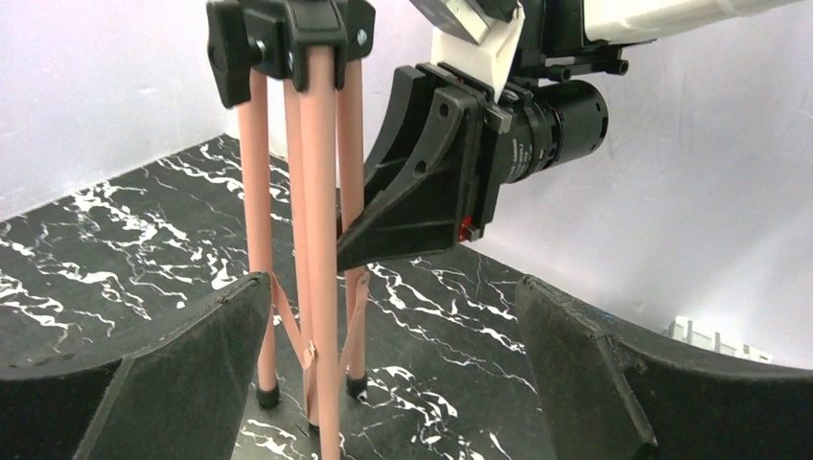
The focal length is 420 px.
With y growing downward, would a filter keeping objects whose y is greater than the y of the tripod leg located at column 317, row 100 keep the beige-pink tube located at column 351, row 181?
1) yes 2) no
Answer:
1)
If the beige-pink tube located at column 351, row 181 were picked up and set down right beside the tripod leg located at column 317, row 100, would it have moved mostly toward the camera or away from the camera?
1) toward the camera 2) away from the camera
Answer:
1)
